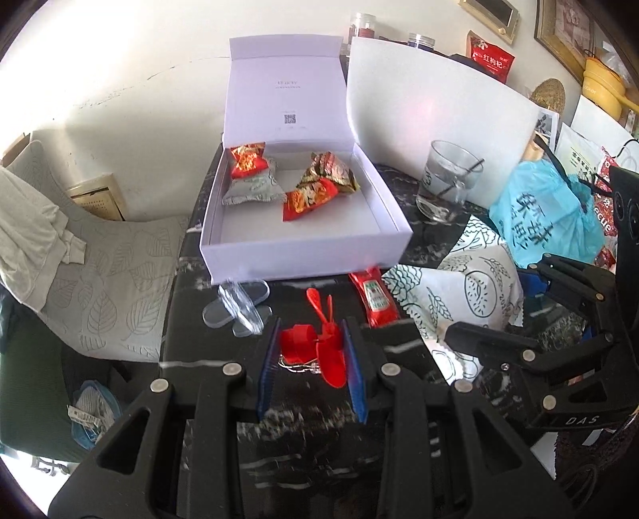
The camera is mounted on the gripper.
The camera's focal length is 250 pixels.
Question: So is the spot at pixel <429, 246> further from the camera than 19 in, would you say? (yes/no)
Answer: No

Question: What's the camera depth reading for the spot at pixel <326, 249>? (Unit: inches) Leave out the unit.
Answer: 9.7

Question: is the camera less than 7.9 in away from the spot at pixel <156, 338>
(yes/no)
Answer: No

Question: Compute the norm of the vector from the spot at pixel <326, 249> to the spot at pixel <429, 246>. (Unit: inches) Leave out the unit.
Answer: 6.7

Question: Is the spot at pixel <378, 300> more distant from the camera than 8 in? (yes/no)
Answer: Yes

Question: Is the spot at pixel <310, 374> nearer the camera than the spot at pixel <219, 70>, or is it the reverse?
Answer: spot at pixel <310, 374>

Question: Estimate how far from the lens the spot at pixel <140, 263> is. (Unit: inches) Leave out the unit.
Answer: 23.8

